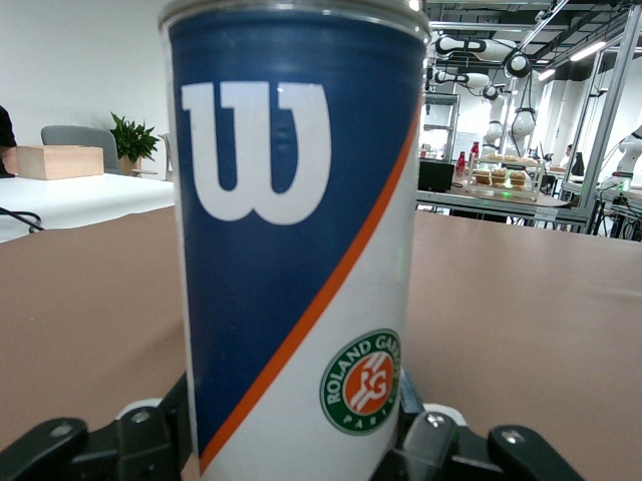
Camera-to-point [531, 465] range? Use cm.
9.2 cm
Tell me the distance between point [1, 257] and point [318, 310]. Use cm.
58.5 cm
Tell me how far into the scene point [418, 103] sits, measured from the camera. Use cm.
8.8 cm
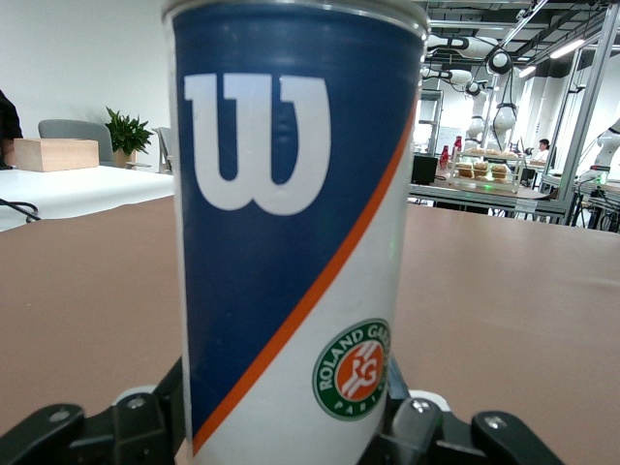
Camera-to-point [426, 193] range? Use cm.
167.0 cm
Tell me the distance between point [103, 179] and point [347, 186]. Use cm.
119.9 cm
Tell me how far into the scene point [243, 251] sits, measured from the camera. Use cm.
7.9 cm
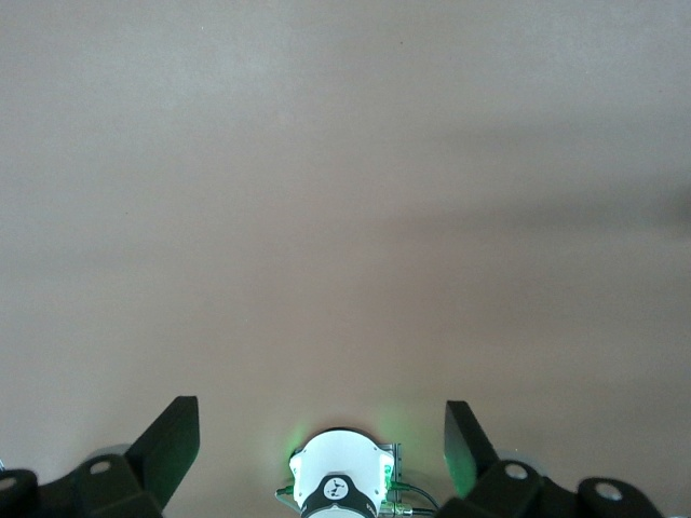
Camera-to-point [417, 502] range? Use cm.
79.6 cm
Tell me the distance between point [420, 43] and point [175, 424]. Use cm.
51.7 cm
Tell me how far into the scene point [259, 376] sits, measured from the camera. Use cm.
70.2 cm
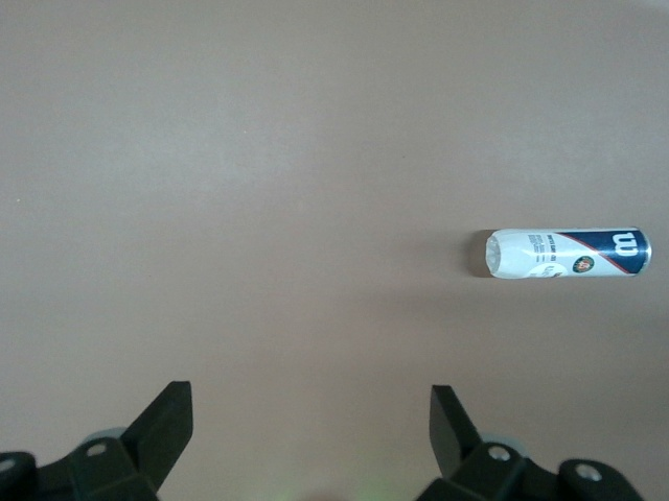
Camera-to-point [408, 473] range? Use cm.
70.3 cm
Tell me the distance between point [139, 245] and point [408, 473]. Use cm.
59.3 cm
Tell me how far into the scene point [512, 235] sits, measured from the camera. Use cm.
58.9 cm
